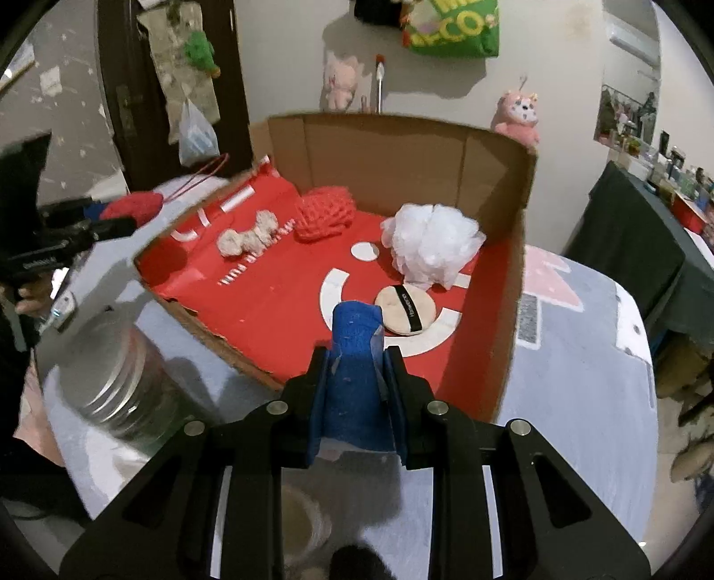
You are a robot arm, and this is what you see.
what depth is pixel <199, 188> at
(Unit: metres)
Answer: I'd say 0.501 metres.
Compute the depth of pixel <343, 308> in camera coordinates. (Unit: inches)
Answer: About 5.3 inches.
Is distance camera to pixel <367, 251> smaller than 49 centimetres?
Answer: Yep
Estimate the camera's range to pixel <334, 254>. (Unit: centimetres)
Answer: About 30.9 centimetres.
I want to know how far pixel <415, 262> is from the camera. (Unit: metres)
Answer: The depth is 0.247 metres.
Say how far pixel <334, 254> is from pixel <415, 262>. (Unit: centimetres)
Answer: roughly 10.0 centimetres
